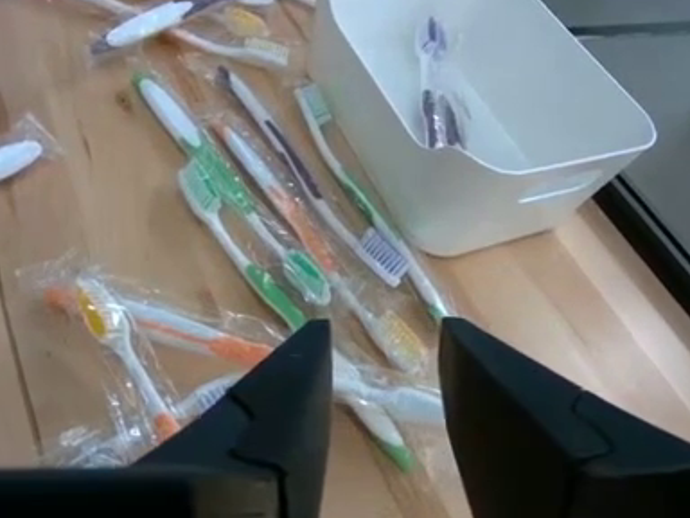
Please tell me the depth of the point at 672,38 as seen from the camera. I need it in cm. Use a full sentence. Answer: Seen from the camera, the point at 672,38 lies at a depth of 254 centimeters.
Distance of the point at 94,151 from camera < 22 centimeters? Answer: no
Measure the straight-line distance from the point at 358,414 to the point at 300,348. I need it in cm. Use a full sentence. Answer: The point at 300,348 lies at a distance from the point at 358,414 of about 18 centimeters.
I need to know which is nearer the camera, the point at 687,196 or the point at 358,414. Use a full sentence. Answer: Of the two, the point at 687,196 and the point at 358,414, the one nearest the camera is the point at 358,414.
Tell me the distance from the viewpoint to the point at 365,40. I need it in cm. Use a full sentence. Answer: From the lens, the point at 365,40 is about 39 centimeters away.
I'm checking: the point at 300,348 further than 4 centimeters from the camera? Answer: yes
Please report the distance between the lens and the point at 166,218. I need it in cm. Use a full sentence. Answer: The point at 166,218 has a depth from the camera of 29 centimeters.
